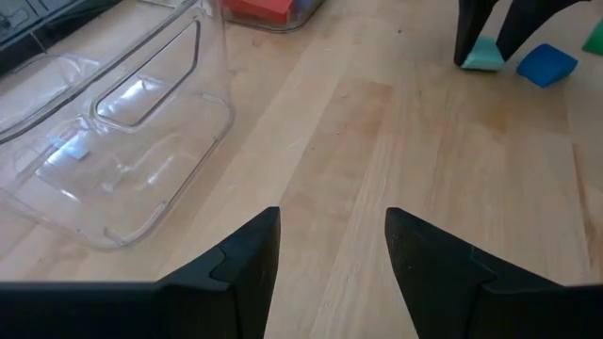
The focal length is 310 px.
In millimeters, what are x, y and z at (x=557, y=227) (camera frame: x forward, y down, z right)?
(189, 34, 158)

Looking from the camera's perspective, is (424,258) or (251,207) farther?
(251,207)

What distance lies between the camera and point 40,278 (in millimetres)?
177

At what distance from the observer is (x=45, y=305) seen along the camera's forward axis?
0.117ft

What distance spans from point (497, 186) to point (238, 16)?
30.1 cm

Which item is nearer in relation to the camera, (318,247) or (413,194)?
(318,247)

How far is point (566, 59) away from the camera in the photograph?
25.8 cm

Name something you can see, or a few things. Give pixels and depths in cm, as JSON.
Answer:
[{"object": "table", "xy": [429, 141], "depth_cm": 23.3}]

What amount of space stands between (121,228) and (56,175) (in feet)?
0.25

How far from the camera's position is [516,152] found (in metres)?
0.23

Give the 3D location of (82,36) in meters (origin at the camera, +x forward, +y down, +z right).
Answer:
(0.331, -0.150, -0.242)

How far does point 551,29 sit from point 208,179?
14.99 inches

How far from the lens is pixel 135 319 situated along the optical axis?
3.6 cm

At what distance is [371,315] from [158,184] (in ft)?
0.53

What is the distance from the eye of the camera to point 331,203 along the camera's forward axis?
202 mm

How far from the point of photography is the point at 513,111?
0.25 m

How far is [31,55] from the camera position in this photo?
0.31 m

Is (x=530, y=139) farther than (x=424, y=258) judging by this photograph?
Yes
